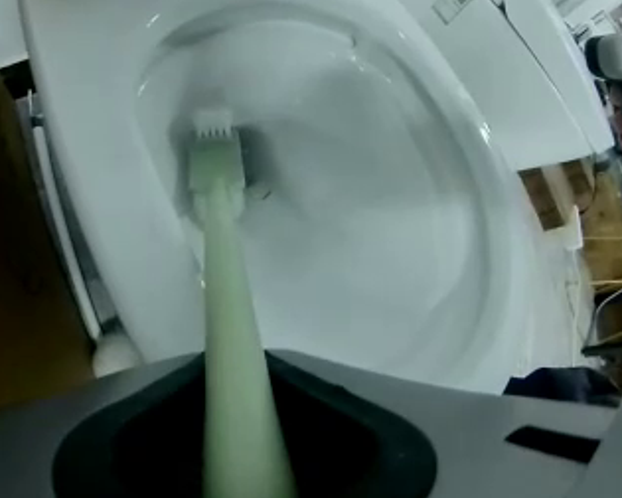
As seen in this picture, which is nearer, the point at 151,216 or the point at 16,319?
the point at 151,216

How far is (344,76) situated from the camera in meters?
0.310

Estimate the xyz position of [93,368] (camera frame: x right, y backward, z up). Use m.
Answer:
(-0.278, -0.323, -0.173)

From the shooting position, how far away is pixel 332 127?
1.128 ft

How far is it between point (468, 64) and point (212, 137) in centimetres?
67.1

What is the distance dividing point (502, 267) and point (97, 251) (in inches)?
11.83

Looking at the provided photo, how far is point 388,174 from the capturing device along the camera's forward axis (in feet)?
1.100

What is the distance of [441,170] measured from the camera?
0.310m

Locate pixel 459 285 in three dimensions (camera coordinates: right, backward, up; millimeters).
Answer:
(142, -290, -36)

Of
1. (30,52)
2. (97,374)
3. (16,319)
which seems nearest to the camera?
(30,52)

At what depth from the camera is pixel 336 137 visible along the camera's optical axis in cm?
34.6

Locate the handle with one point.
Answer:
(232, 297)

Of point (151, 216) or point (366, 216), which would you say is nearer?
point (151, 216)

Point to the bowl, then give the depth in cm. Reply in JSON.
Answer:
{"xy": [403, 216], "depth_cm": 32.9}

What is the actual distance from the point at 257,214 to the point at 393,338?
20.5cm

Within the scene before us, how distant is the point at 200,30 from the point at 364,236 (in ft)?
0.859

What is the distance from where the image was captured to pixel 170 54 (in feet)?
0.617

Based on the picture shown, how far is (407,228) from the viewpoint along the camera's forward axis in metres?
0.326

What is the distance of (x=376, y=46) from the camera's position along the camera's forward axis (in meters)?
0.275
